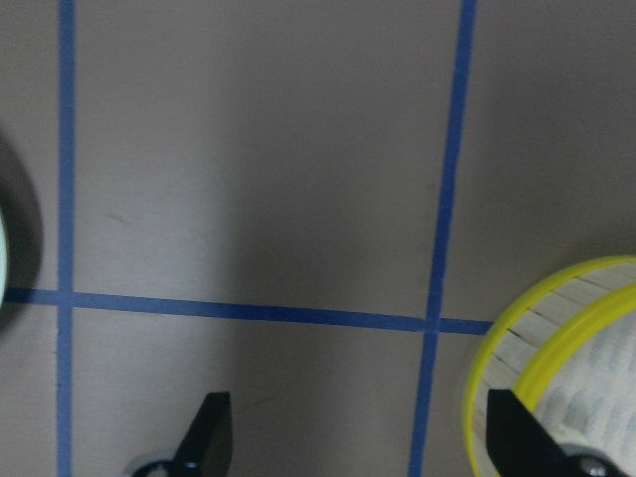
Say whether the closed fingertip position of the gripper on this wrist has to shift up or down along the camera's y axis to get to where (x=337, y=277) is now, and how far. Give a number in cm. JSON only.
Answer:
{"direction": "up", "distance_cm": 3.2}

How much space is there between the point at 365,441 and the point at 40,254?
250mm

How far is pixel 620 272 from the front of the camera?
0.277m

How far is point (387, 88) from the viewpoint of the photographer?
291 mm

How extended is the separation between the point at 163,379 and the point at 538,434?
25.5 centimetres

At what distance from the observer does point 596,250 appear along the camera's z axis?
30.8 centimetres

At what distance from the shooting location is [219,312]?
0.304 meters

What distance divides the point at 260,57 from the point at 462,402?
266 millimetres

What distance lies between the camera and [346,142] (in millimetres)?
294

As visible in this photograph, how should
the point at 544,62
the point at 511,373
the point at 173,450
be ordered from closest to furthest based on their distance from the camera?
the point at 511,373, the point at 544,62, the point at 173,450

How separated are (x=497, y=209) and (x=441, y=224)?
0.125 feet

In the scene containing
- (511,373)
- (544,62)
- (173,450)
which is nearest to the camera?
(511,373)

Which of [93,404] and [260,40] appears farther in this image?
[93,404]

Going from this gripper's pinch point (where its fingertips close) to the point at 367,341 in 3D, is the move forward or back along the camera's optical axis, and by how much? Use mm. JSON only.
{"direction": "forward", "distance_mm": 151}

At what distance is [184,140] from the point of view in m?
0.290

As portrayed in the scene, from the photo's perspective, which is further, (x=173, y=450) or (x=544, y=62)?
(x=173, y=450)

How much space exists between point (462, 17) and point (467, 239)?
14.1 cm

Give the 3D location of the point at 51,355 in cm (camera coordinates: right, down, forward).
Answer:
(-18.0, 7.8, 30.4)

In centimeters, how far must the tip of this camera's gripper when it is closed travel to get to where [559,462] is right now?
6.8

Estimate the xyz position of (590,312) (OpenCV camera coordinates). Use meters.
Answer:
(0.148, 0.041, 0.252)

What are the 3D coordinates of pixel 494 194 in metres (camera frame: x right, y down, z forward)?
(0.113, -0.029, 0.302)

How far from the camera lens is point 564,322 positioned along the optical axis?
0.259 m

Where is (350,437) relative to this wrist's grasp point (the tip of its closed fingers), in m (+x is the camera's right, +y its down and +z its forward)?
(0.008, 0.081, 0.159)

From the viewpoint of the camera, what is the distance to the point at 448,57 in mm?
289

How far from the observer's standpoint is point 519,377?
10.33 inches

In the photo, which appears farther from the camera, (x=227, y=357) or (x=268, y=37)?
(x=227, y=357)

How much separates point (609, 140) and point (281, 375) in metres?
0.267
